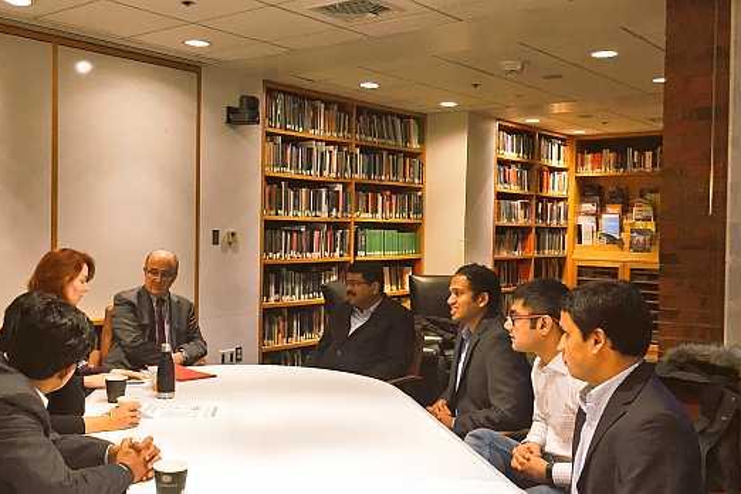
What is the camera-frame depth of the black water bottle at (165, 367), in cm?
297.7
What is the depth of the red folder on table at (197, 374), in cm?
345.1
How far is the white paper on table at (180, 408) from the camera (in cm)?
280.4
